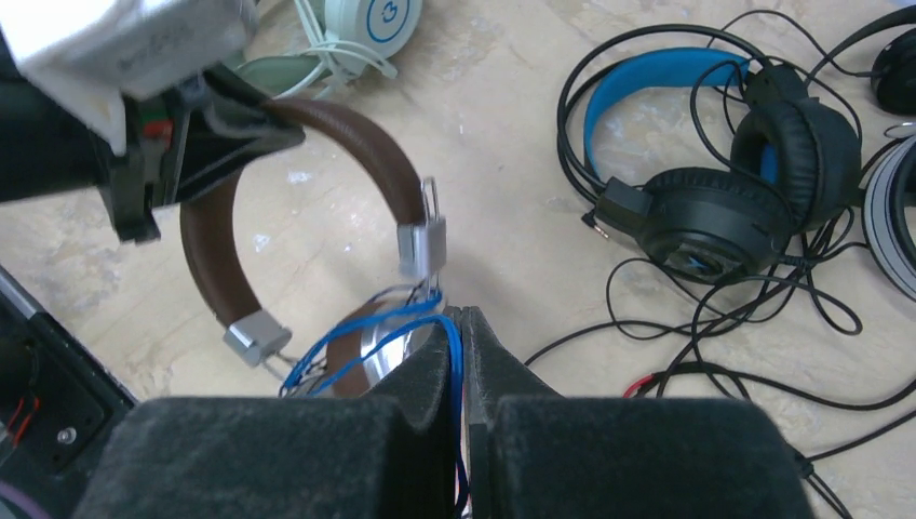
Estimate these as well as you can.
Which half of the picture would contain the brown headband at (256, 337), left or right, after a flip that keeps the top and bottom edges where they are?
right
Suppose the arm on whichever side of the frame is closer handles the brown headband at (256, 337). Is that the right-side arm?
no
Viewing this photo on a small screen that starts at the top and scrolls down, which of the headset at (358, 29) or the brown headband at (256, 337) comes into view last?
the brown headband
